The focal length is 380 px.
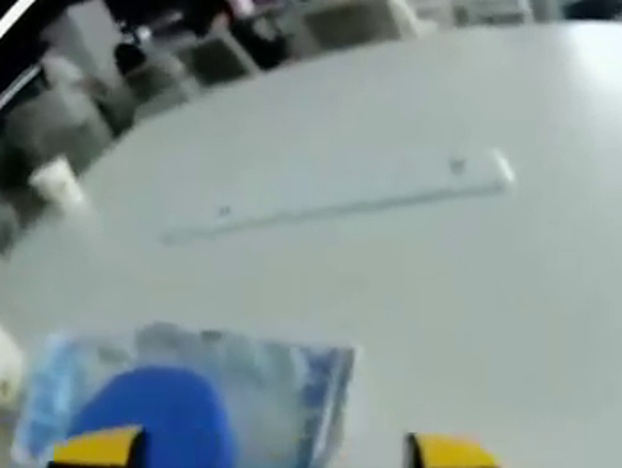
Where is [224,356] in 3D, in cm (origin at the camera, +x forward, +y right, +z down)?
(18.4, -4.4, 6.3)

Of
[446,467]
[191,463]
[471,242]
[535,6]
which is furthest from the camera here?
[535,6]

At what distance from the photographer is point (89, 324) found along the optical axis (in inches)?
10.55

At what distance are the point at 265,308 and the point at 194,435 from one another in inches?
3.56

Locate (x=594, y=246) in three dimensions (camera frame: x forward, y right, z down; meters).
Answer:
(0.177, 0.168, 0.003)

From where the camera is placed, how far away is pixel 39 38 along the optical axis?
3194 millimetres

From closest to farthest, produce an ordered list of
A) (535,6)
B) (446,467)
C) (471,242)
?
(446,467) < (471,242) < (535,6)

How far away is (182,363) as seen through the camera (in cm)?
18.8

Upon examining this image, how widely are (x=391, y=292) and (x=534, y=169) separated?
0.15 meters

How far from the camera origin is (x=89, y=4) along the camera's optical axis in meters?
3.35

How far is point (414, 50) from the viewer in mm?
603

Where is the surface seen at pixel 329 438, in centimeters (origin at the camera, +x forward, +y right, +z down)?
(12.7, 0.9, 7.6)

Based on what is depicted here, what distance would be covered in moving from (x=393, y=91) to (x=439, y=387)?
0.39 metres

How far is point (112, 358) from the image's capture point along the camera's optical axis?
0.677 ft

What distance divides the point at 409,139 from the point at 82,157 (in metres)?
3.70

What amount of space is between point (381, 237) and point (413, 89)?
283mm

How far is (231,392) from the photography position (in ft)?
0.55

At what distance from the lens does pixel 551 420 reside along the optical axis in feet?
0.39

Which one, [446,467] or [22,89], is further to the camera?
[22,89]

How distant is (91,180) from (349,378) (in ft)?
2.26

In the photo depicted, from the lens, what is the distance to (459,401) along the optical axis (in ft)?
0.47

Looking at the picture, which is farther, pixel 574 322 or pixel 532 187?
pixel 532 187
